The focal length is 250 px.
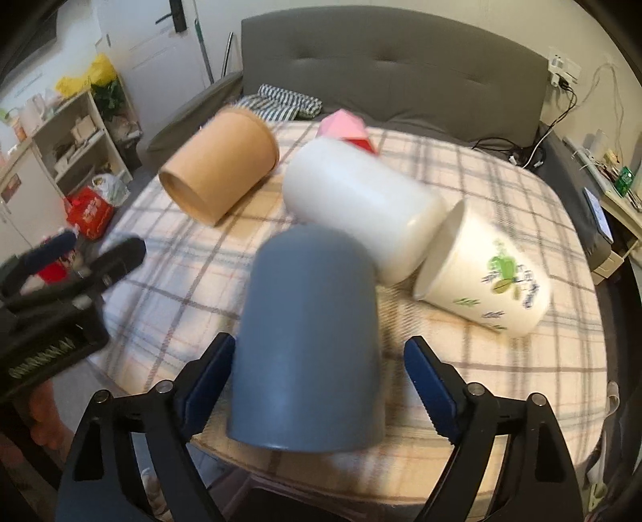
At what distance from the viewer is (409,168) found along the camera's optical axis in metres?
0.248

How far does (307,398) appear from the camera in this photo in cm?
7.6

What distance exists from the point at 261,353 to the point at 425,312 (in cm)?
11.7

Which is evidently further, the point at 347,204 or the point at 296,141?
the point at 296,141

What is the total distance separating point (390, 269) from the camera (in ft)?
0.452

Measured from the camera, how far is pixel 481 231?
0.364ft

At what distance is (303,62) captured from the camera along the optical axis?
2.141ft

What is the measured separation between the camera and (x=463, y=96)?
562mm

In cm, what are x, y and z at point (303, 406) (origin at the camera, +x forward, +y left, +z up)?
(7.4, 0.6, -4.6)

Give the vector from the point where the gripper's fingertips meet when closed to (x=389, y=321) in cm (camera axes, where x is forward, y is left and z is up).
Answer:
(2.8, -4.4, 0.2)

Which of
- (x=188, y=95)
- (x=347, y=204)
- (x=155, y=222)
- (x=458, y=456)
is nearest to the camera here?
(x=458, y=456)

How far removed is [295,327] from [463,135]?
2.992 ft

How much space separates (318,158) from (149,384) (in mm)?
201

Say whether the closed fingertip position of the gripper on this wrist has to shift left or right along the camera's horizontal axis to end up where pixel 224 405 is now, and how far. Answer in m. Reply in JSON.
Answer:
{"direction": "left", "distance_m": 0.061}

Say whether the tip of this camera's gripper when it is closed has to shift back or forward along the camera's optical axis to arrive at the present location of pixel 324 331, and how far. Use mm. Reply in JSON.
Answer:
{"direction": "back", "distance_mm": 38}

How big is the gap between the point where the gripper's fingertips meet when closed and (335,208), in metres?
0.076

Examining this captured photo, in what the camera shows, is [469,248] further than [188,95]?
No

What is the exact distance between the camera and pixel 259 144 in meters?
0.191

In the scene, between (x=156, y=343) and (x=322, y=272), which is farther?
(x=156, y=343)

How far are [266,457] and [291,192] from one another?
173 millimetres

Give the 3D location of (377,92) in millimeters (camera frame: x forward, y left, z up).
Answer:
(669, -194, 605)

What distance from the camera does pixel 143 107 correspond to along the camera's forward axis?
1.100m

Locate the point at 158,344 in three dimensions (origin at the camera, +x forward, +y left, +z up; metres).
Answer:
(0.152, 0.124, -0.057)

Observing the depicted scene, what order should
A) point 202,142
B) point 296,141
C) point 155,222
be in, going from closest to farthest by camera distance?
point 202,142
point 155,222
point 296,141

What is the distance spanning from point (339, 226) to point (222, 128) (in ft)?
0.444

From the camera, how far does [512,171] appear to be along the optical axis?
0.254 metres

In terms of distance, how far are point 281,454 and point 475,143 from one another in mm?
951
